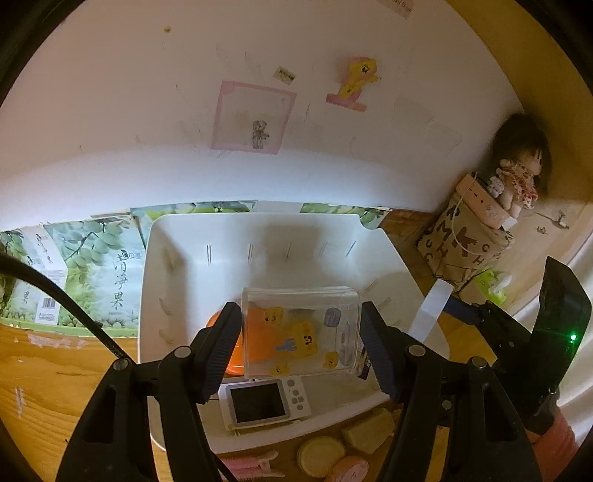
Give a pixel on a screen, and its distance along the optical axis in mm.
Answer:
(263, 402), 184 mm

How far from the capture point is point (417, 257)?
17.92 inches

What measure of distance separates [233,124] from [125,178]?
0.418ft

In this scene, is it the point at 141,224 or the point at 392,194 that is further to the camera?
the point at 392,194

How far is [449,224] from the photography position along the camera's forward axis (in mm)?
378

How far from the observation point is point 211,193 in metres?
0.24

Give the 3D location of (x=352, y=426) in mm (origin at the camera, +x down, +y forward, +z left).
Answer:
(200, 192, -61)

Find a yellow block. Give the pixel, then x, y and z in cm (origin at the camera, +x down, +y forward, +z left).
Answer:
(367, 430), at (20.3, 18.4, -7.7)

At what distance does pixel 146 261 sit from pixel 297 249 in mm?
216

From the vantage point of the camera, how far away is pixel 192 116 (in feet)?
0.55

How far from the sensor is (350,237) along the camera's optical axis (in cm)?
36.4

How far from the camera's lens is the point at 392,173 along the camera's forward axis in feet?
0.98

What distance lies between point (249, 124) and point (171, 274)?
0.694 ft

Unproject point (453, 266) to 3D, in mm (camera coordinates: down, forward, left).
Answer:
(38, 383, -315)

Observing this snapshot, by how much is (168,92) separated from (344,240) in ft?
1.04

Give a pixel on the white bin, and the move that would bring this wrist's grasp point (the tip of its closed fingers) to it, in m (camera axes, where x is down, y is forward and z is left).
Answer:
(259,230), offset (-0.058, 0.164, 0.049)

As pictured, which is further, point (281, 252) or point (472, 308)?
point (281, 252)

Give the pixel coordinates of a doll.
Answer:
[519,178]

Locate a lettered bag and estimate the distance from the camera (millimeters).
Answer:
[463,244], 353 millimeters

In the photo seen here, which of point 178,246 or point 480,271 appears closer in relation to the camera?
point 178,246

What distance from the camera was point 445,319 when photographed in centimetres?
35.6

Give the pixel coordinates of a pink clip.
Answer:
(248, 462)

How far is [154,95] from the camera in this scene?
13.5 centimetres
